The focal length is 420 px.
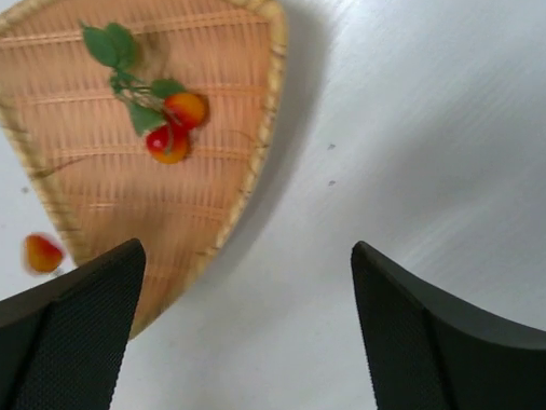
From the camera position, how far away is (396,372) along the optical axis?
0.10m

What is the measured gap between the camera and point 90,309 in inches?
4.07

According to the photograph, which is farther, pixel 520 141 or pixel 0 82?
pixel 0 82

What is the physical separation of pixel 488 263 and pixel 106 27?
0.873 feet

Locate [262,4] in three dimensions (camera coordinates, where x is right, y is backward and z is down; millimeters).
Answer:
(-5, -197, -94)

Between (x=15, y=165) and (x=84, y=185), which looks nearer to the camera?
(x=84, y=185)

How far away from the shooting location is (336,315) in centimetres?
28.7

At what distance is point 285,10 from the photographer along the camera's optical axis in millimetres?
233

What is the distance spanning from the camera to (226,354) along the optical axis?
0.34 metres

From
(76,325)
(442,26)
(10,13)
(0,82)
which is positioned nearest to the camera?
(76,325)

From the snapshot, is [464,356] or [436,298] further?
[436,298]

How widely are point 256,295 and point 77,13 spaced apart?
0.22m

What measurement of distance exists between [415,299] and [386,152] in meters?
0.16

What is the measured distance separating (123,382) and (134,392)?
14 millimetres

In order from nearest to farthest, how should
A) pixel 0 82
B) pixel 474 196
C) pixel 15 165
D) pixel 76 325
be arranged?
pixel 76 325 → pixel 474 196 → pixel 0 82 → pixel 15 165

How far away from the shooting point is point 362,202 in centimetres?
25.4

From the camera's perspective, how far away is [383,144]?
0.783 feet

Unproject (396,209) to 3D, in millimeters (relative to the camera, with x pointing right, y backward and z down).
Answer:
(72, -248, 3)

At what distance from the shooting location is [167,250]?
0.28 m

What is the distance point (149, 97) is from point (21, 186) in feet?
0.62

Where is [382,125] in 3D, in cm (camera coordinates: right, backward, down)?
(6.1, -23.6, -4.4)

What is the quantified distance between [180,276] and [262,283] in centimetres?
6.2

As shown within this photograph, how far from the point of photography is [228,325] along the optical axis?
0.32 meters
